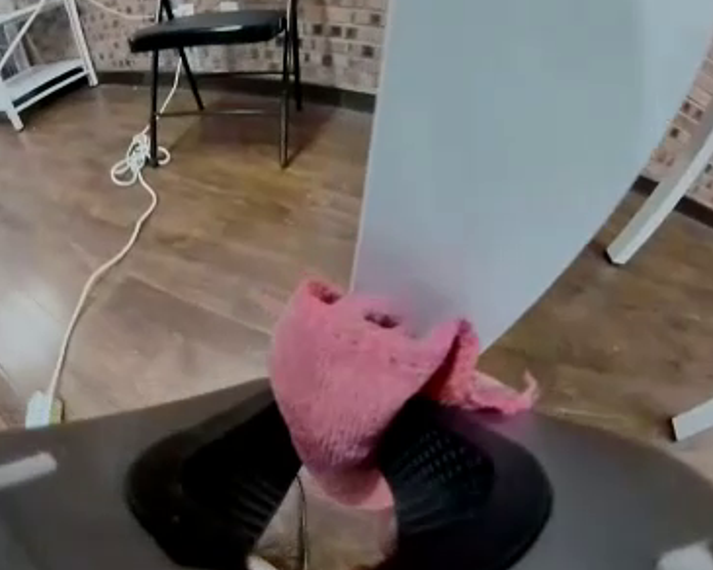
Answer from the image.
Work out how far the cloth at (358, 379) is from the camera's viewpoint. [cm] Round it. approx. 9 cm
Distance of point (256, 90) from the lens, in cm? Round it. approx. 113 cm
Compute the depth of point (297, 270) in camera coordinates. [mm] approx. 621 mm
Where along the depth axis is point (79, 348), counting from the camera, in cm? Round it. approx. 45 cm
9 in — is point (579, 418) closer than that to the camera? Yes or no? no
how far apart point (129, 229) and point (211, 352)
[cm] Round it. approx. 43 cm
